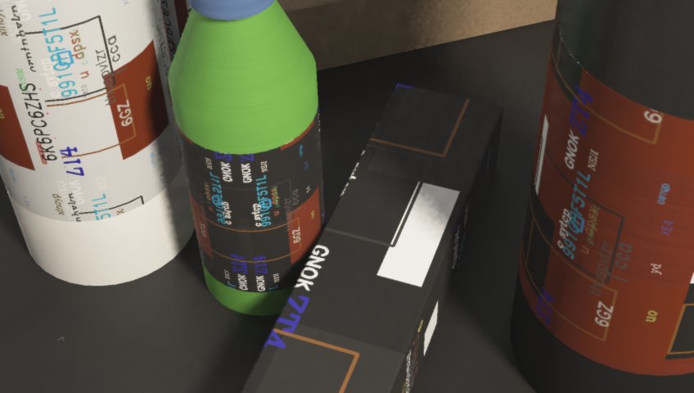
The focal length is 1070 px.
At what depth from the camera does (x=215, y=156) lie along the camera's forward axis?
0.37 m

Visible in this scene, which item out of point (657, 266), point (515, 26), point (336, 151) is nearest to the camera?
point (657, 266)

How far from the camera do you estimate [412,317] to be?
0.39m

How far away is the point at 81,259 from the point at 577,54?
23.0 cm

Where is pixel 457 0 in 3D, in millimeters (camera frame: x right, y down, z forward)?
(55, -98, 535)

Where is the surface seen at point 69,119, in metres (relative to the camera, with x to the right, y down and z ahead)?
(-0.099, -0.028, 0.379)

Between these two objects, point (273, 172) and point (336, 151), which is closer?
point (273, 172)

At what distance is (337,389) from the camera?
36.5cm

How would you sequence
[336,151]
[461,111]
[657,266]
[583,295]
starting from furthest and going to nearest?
[336,151]
[461,111]
[583,295]
[657,266]

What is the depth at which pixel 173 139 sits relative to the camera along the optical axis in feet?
1.39

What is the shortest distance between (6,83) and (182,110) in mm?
62

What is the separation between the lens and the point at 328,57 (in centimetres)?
53.5

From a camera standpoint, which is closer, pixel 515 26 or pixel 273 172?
pixel 273 172

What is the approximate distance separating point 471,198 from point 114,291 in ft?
0.50

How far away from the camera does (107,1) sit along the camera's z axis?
35.6 centimetres

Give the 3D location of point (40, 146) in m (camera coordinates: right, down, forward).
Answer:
(-0.112, -0.018, 0.389)

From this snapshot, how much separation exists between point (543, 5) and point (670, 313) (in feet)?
0.84

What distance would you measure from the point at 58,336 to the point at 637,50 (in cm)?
26.3

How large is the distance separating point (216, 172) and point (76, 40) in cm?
6.5

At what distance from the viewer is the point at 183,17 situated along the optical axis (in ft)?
1.38

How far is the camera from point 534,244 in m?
0.36

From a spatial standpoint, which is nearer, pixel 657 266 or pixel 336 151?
pixel 657 266

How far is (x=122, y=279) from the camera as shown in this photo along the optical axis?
17.56 inches
